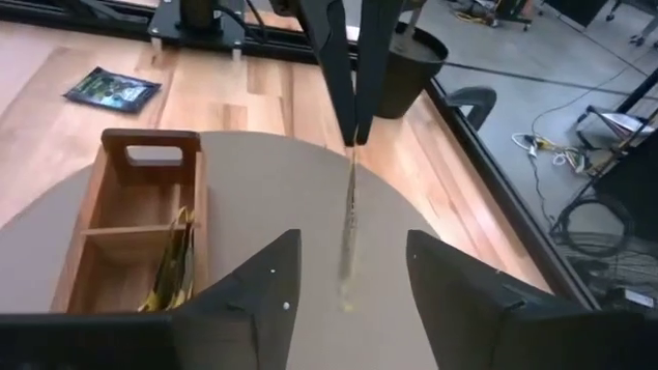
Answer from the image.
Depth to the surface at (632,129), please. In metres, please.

Approx. 2.327 metres.

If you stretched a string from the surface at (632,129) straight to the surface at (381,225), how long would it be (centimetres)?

Approx. 288.5 centimetres.

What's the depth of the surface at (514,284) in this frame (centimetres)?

Approx. 7.0 centimetres.

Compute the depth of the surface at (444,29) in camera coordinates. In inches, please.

Approx. 136.5 inches.

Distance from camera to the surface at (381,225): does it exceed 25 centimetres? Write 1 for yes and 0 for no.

1

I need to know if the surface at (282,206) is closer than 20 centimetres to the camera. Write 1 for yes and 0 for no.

0

